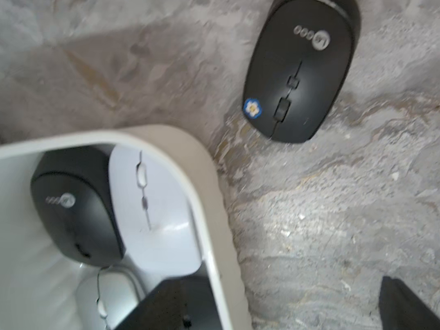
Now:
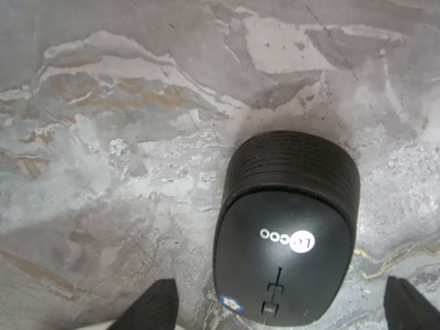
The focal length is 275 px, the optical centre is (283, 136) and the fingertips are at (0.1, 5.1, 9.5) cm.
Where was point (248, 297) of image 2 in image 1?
[269, 95]
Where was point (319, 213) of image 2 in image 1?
[336, 20]
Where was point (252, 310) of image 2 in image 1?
[267, 112]
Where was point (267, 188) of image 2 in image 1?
out of view
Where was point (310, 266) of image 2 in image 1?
[322, 64]
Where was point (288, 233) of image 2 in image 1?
[313, 30]
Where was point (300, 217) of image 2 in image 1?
[324, 20]
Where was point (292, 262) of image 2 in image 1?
[310, 58]
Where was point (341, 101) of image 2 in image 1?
out of view
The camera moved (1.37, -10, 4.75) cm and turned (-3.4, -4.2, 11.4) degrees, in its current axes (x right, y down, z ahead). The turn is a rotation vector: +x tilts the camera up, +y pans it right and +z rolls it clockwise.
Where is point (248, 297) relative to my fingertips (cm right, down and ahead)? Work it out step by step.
In image 1: (269, 95)
Lens distortion: small
Corrected for the turn = (269, 95) rotated by (3.4, 4.2, -11.4) degrees = (279, 80)
Shift in y = 80 - 297 = -217 px
Pixels from centre = 80 - 136 = -56 px
Depth = (focal length * move down - pixels from centre * move ahead) / shift = (275 * (-10) - (-56) * 4.75) / (-217) = (-2750 - (-266)) / (-217) = -2484 / (-217) = 11.4 cm
Right of the camera: about -1.4 cm
Down from the camera: about 6.2 cm
From the fingertips = (right, down, depth) - fingertips = (-1.4, 6.2, 11.4) - (0.1, 5.1, 9.5) = (-1.5, 1.1, 1.9) cm
Between the fingers? no
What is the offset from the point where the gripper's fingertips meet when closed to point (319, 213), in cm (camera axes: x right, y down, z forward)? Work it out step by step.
In image 1: (336, 20)
Lens distortion: small
Corrected for the turn = (336, 20) rotated by (3.4, 4.2, -11.4) degrees = (332, -12)
Shift in y = -12 - 213 = -225 px
Pixels from centre = -12 - 136 = -148 px
Depth = (focal length * move down - pixels from centre * move ahead) / shift = (275 * (-10) - (-148) * 4.75) / (-225) = (-2750 - (-703)) / (-225) = -2047 / (-225) = 9.1 cm
Right of the camera: about 1.2 cm
Down from the camera: about 2.4 cm
From the fingertips = (right, down, depth) - fingertips = (1.2, 2.4, 9.1) - (0.1, 5.1, 9.5) = (1.1, -2.7, -0.4) cm
Between the fingers? no
